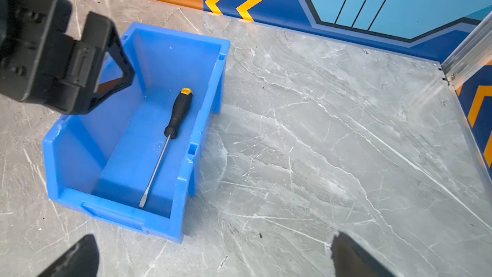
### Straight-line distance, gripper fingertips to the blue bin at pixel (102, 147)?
About 27 centimeters.

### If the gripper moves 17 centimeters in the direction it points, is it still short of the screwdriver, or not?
Yes.

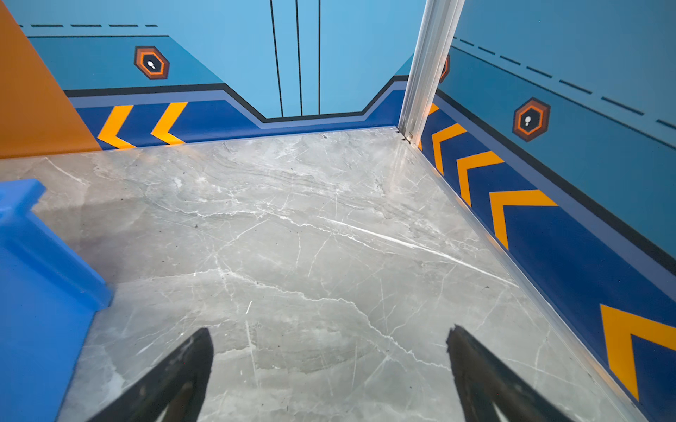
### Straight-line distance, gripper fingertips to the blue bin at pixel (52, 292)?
About 22 centimeters.

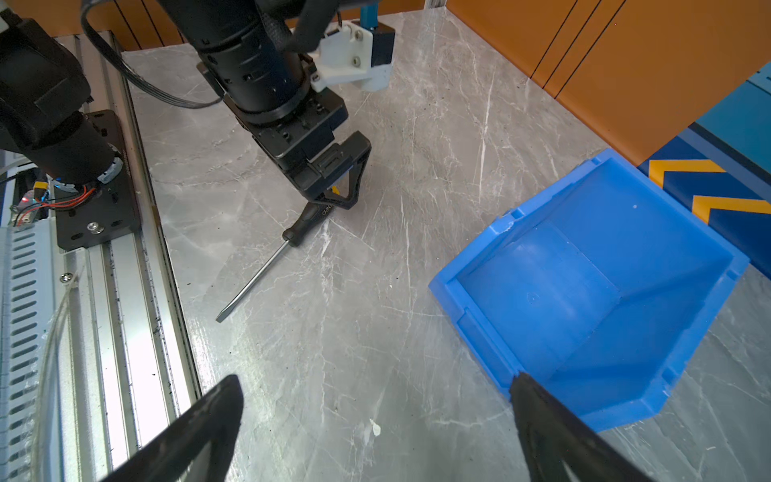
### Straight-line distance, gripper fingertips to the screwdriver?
About 25 centimeters.

